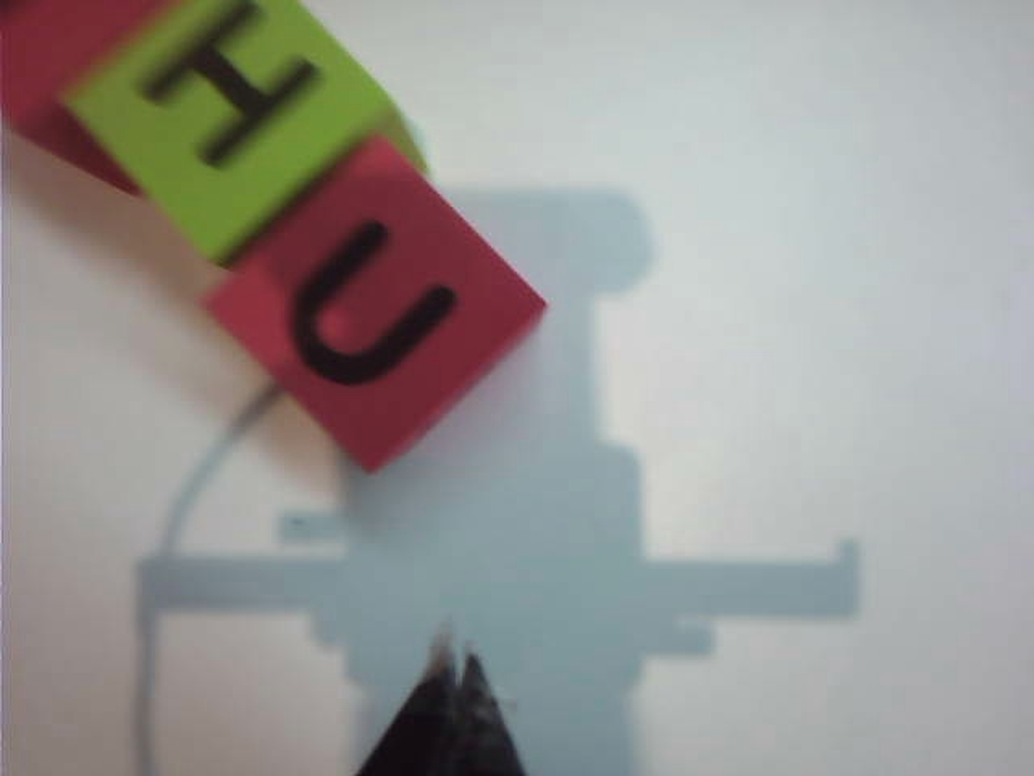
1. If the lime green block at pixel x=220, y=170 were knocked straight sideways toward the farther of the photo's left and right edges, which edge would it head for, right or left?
Right
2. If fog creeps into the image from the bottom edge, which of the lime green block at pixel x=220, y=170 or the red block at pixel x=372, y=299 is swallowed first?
The red block
